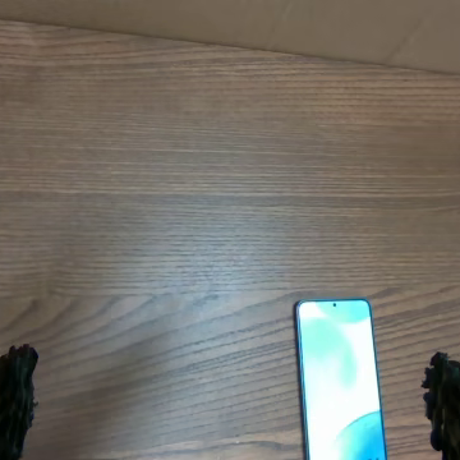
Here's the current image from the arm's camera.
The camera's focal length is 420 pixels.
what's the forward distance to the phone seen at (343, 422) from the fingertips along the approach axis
0.183 meters.
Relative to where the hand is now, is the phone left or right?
Right.
